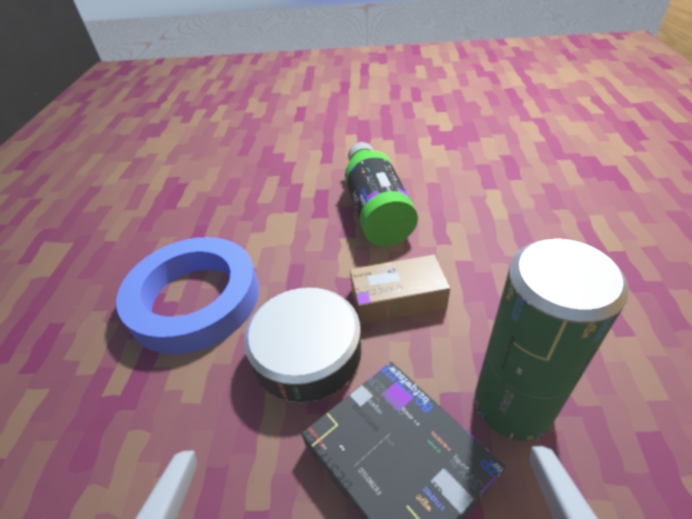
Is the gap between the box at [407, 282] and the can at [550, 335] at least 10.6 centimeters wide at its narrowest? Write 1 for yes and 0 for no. 0
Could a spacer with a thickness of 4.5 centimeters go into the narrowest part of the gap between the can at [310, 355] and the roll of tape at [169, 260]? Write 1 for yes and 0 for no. 0
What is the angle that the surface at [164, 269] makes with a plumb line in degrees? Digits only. 1
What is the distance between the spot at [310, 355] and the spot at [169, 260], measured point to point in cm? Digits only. 18.0
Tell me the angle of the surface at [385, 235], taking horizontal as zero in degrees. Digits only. 90
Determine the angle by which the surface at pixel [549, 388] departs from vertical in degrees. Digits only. 0
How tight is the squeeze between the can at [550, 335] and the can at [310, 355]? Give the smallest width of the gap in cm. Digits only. 8.5
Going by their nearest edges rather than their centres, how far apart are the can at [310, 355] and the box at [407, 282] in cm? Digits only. 0.7
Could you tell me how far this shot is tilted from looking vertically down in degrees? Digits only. 46
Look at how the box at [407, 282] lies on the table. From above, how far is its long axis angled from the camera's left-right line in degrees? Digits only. 10
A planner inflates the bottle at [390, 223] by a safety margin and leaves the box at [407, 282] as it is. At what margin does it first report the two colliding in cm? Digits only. 4.7
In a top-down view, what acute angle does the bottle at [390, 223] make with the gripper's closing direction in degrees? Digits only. 78
